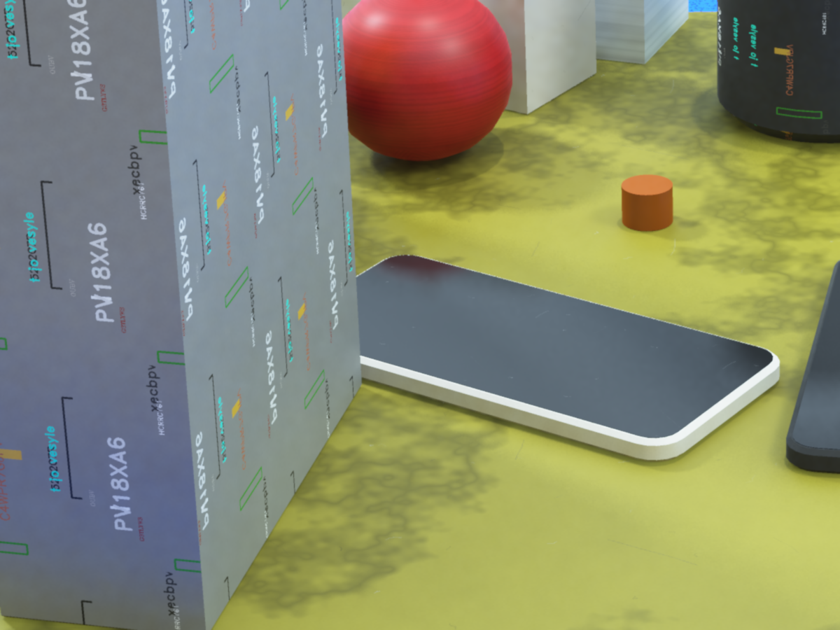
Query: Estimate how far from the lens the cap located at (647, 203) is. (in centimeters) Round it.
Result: Maybe 120 centimetres.
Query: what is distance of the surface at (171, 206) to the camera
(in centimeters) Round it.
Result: 91 centimetres or so.
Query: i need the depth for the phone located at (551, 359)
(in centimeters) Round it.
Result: 110 centimetres from the camera.
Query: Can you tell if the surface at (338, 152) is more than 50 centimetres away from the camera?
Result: Yep
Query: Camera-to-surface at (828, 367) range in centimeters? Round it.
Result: It's about 109 centimetres away.
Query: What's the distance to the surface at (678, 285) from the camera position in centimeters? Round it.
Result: It's about 117 centimetres away.
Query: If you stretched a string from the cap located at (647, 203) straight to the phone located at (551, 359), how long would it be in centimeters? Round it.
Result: 12 centimetres
